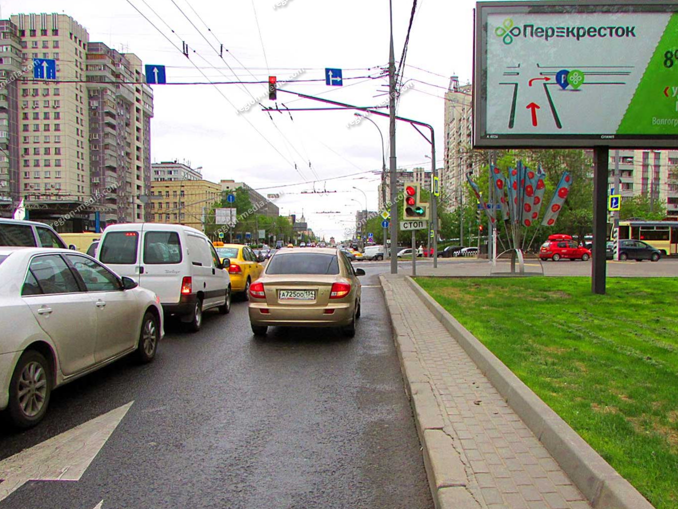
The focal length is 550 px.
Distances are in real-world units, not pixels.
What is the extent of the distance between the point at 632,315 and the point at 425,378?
558 centimetres

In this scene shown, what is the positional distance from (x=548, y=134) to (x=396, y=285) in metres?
6.89

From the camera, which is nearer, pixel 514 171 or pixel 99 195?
pixel 514 171

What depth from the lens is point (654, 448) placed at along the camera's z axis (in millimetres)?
3510

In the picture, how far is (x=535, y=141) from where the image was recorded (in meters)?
12.7

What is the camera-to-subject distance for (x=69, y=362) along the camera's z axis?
5.05 m

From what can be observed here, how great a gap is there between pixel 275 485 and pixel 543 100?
38.0 feet

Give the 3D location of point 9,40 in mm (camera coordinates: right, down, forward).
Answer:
(-43469, -28229, 72167)

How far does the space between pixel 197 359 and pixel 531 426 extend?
4.57 m

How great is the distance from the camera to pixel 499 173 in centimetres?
2183

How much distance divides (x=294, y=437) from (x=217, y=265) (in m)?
7.38

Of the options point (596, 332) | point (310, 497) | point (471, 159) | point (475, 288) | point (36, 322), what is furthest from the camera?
point (471, 159)

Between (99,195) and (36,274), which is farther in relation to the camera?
(99,195)

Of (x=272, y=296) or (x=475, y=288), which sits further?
(x=475, y=288)

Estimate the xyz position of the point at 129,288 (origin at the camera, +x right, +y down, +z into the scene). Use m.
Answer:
(-2.46, 0.39, 6.47)

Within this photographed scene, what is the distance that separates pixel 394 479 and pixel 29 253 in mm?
3793

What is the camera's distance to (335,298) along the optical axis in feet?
27.3

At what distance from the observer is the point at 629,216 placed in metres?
66.7

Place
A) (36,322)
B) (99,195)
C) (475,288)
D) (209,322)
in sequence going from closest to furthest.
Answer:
(36,322) → (209,322) → (475,288) → (99,195)

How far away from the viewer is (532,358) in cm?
611

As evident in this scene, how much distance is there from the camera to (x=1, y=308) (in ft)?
13.9

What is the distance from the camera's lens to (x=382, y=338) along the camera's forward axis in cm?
895

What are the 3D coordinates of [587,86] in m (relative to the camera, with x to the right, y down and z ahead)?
(5.75, -3.88, 12.52)
